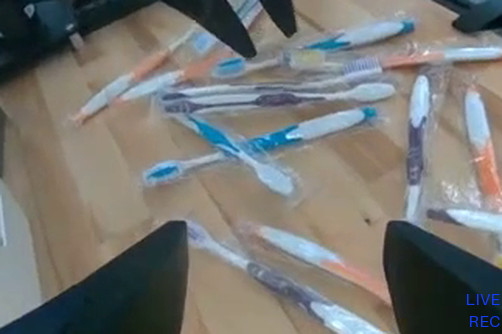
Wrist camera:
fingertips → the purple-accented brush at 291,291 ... 8 inches.
